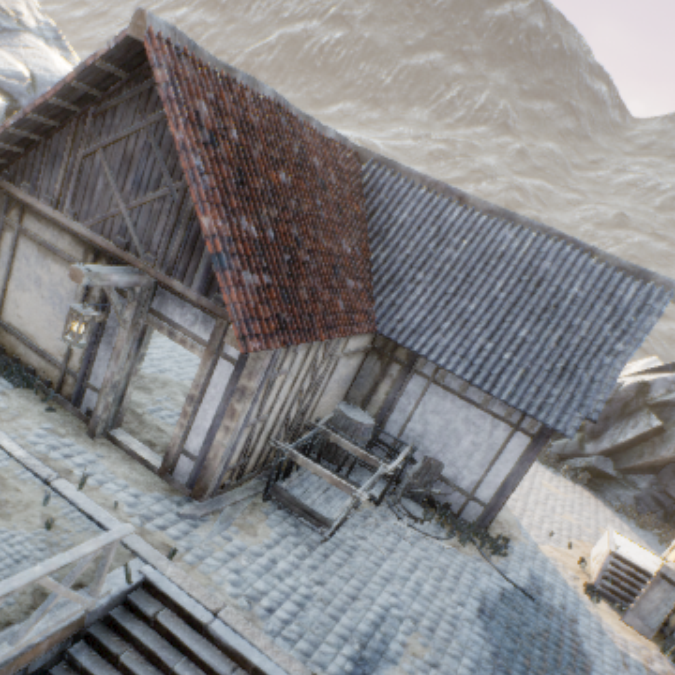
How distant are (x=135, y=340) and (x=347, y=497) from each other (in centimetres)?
511

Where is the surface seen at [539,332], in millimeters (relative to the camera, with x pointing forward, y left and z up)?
(12635, -3904, -12)

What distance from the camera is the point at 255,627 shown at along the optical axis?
7.24 meters

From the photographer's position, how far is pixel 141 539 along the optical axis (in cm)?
773

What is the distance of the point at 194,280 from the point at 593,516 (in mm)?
14385

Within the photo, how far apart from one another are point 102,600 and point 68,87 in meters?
6.91

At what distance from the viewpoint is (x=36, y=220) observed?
1010cm

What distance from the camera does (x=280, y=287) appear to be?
918 centimetres

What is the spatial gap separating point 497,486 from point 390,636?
5.34m

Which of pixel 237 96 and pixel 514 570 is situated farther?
pixel 514 570

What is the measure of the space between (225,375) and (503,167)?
264 feet

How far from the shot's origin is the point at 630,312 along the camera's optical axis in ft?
42.1

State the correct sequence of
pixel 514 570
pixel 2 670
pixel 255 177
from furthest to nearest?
pixel 514 570 → pixel 255 177 → pixel 2 670

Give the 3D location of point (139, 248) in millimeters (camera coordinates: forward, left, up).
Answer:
(9005, 2978, 1291)

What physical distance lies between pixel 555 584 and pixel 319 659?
7146 mm

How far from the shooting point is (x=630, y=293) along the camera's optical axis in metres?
13.1

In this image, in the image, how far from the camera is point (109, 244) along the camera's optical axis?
9.18m

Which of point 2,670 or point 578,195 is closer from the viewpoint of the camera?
point 2,670

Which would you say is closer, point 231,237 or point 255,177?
point 231,237

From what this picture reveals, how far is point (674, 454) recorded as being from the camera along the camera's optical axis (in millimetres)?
19574

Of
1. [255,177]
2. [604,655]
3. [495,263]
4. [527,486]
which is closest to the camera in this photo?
[255,177]

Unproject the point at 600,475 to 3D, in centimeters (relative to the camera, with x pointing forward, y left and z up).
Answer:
(2048, -859, -467)

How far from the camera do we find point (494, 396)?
1193cm
